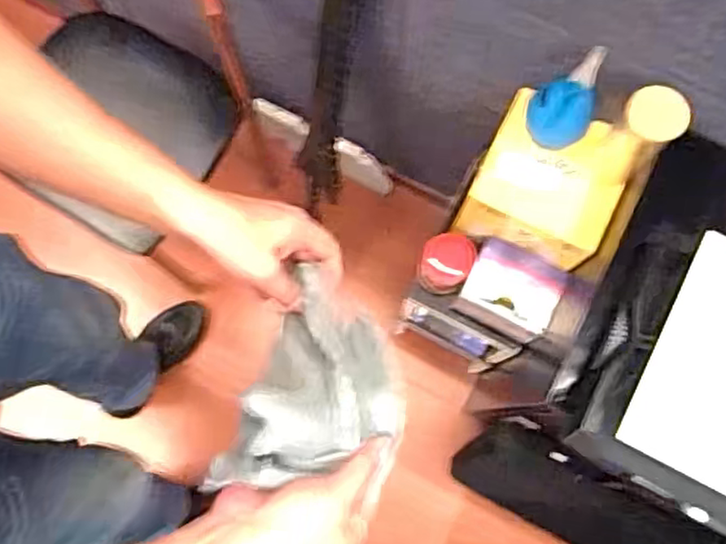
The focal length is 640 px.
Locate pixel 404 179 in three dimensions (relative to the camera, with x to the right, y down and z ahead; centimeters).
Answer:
(9.3, -20.6, 142.8)

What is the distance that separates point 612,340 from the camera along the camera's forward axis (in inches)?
29.08

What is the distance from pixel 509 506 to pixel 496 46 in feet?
3.00

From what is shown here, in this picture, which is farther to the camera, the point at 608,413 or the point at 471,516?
the point at 471,516

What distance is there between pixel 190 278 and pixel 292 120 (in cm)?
41.3

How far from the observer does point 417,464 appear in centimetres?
137.0

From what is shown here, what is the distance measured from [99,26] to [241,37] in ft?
0.79

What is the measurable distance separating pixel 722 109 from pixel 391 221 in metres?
0.79

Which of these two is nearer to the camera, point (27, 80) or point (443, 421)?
point (27, 80)

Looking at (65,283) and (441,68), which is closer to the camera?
(65,283)

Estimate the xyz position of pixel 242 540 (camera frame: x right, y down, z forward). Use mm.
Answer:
(-74, 166, 397)

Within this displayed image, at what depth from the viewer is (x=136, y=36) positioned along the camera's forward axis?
111.7 cm

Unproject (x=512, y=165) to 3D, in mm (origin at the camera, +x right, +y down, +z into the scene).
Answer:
(207, -147, 889)

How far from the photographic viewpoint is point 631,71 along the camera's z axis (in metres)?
0.78

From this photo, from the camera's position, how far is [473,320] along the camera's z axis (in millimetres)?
1046

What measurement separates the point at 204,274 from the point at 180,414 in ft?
1.01

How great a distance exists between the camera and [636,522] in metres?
1.10

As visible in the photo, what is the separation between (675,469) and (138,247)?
81.6 centimetres

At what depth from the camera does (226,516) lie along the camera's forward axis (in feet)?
1.35

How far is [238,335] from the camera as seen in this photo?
142.6cm

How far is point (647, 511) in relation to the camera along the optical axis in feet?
3.48

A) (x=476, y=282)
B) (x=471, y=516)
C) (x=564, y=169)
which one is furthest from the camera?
(x=471, y=516)

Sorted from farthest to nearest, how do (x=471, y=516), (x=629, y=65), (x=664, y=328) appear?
(x=471, y=516)
(x=629, y=65)
(x=664, y=328)
